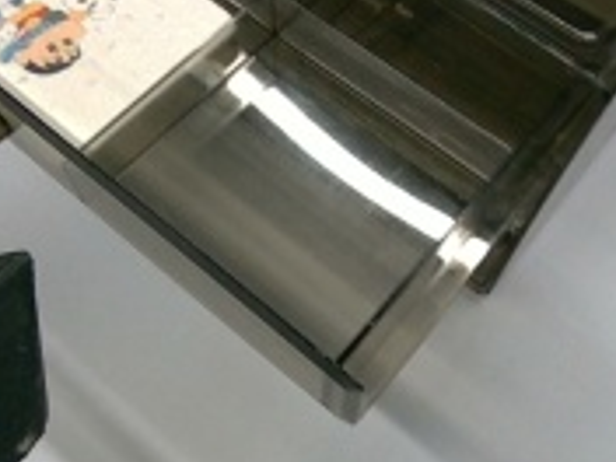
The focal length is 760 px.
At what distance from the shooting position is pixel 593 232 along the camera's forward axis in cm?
25.2

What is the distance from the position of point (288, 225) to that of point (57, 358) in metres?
0.081

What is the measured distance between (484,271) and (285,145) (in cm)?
8.3

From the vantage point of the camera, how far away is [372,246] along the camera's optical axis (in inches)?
9.72

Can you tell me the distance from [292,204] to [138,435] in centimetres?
8.7

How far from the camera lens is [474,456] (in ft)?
0.711

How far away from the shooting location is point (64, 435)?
0.709ft

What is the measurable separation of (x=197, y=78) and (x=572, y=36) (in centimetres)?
8.8

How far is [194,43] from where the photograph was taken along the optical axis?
18.5 cm

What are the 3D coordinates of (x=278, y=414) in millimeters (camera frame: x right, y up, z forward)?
(-8, -53, 221)

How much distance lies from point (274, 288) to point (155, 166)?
60 mm

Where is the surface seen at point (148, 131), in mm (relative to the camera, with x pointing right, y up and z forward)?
(-38, 24, 185)

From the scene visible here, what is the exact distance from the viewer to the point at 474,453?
0.712 feet

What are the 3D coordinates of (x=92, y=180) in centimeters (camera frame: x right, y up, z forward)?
(-4.1, 1.0, 14.7)

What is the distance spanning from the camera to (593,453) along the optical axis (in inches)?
8.59

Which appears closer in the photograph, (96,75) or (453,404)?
(96,75)

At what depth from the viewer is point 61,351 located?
227 millimetres

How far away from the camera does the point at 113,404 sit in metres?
0.221

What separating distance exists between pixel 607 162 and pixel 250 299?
0.178m
